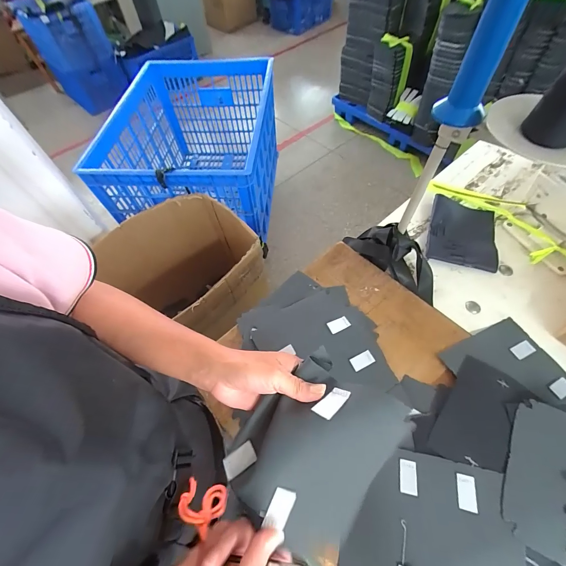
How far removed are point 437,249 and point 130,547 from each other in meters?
0.623

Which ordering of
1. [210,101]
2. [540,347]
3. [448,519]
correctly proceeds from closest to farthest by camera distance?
[448,519], [540,347], [210,101]

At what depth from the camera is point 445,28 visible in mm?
1339

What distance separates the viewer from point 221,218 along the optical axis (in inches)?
42.32

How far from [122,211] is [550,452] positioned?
1560mm

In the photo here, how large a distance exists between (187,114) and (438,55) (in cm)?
173.8

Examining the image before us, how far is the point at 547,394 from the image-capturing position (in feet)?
1.446

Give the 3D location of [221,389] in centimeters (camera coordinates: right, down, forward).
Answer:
(-6.1, 10.6, 29.0)

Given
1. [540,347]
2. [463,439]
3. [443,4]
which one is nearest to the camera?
[463,439]

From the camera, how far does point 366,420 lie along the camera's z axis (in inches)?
10.57

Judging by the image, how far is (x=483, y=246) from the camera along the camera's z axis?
58.1cm

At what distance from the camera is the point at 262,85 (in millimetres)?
1892

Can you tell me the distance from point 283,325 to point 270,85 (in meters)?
1.886

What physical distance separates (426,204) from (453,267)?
0.169m

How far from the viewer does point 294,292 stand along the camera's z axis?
1.810ft

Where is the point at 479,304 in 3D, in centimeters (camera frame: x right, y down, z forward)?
(35.8, 3.9, 52.9)

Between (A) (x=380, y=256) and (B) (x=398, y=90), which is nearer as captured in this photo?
(A) (x=380, y=256)

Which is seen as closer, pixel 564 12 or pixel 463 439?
pixel 463 439

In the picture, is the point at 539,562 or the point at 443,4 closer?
the point at 539,562

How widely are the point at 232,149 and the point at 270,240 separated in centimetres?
100.9

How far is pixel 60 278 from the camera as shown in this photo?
0.254m

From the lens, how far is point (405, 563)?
1.080ft

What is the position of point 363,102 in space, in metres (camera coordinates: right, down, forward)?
(0.617, -1.391, 2.243)
